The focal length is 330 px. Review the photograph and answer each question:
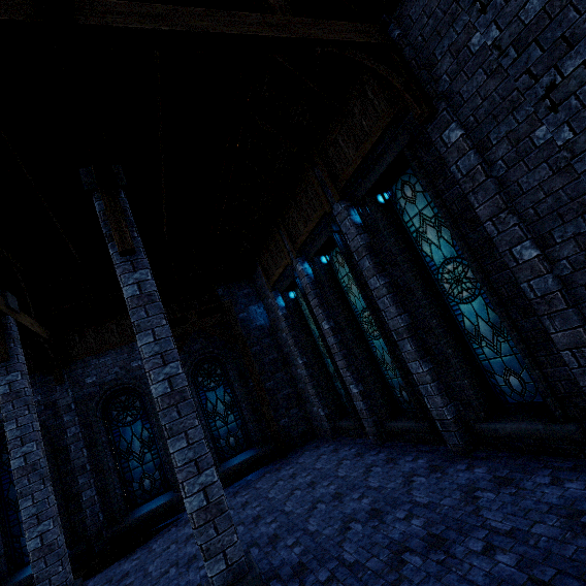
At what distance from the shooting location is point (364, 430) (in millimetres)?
9992

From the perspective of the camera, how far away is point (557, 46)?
343cm

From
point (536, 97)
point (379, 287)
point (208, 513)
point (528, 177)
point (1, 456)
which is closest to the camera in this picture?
point (536, 97)

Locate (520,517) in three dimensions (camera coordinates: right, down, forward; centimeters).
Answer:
(284, 279, 411)

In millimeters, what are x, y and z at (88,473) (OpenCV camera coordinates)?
(-6335, 5575, 10514)

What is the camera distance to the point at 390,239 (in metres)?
6.60

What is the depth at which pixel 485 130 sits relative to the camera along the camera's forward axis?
432cm

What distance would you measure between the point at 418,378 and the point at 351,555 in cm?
332

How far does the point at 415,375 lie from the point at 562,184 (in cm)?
434

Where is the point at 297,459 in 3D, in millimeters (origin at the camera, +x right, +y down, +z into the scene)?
(178, 5546, 11144)

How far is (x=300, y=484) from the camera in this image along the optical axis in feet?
28.5

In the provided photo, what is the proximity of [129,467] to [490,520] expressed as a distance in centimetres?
1099

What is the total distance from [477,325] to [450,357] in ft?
2.51

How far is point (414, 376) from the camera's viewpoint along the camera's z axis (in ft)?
22.6

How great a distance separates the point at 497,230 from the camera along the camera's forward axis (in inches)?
177

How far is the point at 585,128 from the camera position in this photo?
11.3 feet

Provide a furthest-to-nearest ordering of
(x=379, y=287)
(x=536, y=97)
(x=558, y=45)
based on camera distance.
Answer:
(x=379, y=287) → (x=536, y=97) → (x=558, y=45)

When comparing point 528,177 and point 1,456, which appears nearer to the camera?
point 528,177

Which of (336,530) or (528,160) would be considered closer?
(528,160)

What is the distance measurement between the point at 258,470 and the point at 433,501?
26.5 feet

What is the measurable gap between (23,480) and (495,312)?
32.3 ft

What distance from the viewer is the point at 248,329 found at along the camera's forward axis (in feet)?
45.0
